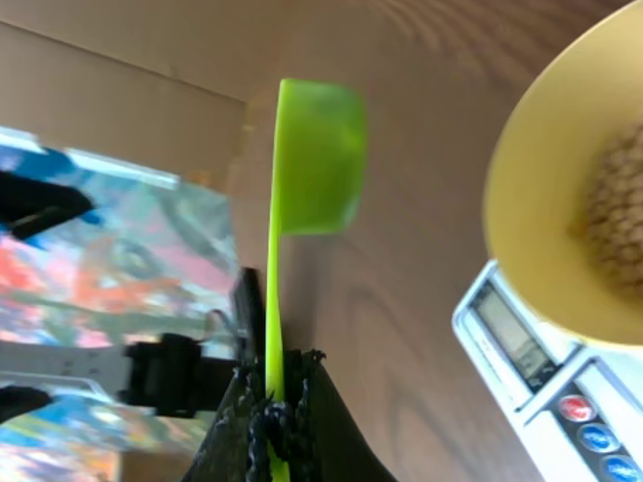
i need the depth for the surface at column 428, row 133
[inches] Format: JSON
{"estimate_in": 15.6}
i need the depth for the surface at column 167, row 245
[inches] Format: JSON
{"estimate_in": 42.0}
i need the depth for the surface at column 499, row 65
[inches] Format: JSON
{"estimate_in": 13.5}
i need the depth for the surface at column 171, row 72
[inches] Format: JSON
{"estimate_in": 32.8}
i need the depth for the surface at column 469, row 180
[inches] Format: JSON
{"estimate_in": 13.5}
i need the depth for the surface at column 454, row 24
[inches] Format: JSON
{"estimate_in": 15.7}
